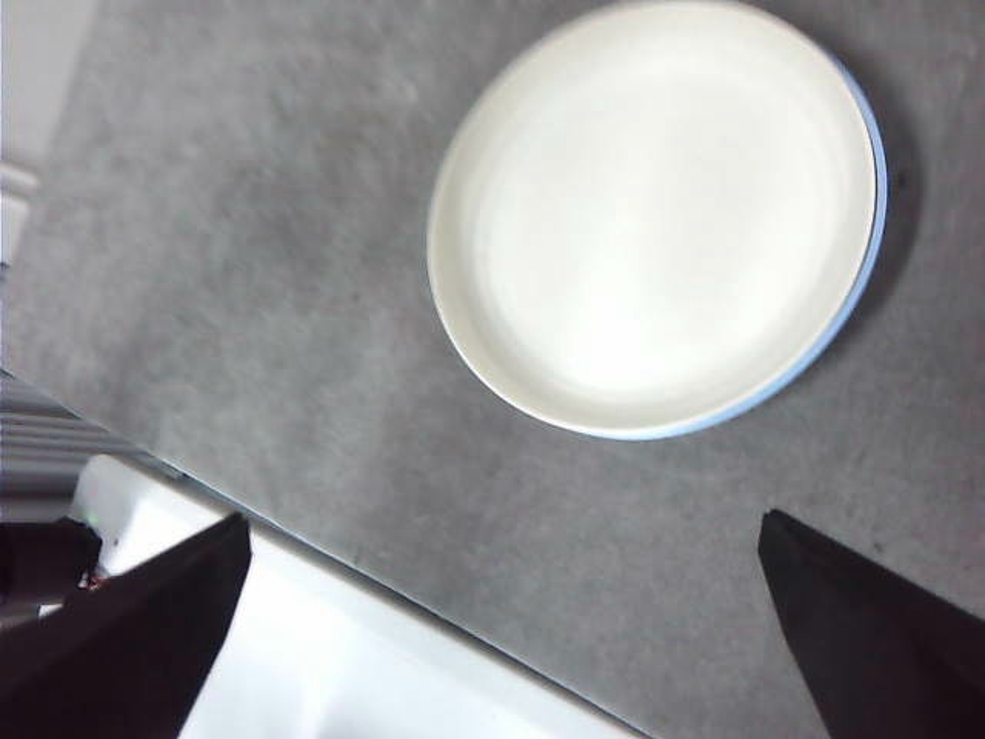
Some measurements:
Relative to my gripper, is the white plate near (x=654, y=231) on the left or the right?
(1) right (2) left
1

vertical distance from gripper axis to the white plate (gripper frame)?
Up: 13 millimeters

